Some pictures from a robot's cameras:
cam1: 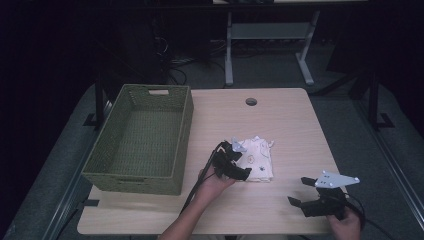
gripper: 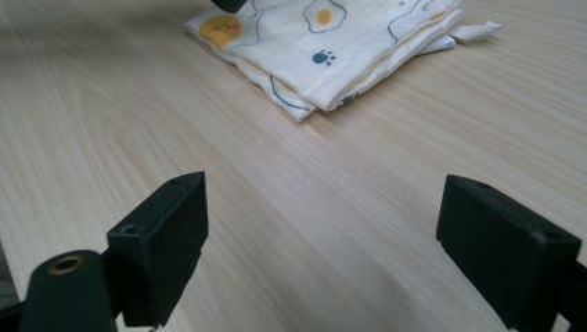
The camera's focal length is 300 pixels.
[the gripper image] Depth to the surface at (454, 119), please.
172 millimetres
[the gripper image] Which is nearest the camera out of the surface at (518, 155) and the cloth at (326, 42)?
the surface at (518, 155)
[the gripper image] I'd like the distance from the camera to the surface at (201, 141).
172 millimetres
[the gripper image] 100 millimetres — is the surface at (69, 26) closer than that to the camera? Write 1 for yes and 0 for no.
0
